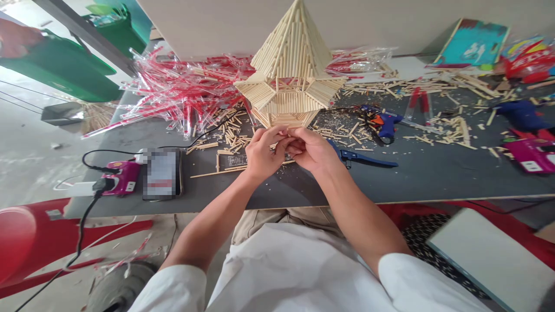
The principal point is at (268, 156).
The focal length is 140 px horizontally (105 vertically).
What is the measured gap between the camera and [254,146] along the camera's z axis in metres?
0.22

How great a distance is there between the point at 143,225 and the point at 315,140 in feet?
4.38

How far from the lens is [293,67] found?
8.40 inches

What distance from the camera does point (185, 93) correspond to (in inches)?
15.58

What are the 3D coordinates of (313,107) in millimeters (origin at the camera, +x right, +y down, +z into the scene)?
(88, -125, 264)

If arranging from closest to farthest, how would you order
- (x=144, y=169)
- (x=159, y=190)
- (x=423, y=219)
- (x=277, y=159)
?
(x=277, y=159) < (x=159, y=190) < (x=144, y=169) < (x=423, y=219)

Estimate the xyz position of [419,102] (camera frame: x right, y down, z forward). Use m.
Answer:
(0.439, -0.209, 0.396)

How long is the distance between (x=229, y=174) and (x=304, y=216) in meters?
0.25

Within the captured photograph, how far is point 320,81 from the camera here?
285mm

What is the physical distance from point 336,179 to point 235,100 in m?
0.41

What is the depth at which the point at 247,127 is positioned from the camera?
385 mm

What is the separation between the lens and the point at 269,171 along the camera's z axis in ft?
0.81

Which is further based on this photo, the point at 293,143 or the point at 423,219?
the point at 423,219

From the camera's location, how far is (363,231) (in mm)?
231

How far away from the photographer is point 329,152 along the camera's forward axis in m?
0.23

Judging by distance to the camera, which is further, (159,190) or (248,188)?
(159,190)

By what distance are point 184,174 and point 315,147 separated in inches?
12.33

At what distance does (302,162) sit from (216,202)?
18.8 centimetres

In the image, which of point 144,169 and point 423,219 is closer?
point 144,169

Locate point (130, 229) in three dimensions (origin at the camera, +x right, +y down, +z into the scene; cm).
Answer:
(-89.9, 63.1, 89.0)

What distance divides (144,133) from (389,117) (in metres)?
0.67

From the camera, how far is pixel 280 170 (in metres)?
0.33

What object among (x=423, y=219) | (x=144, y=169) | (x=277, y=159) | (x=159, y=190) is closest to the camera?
(x=277, y=159)
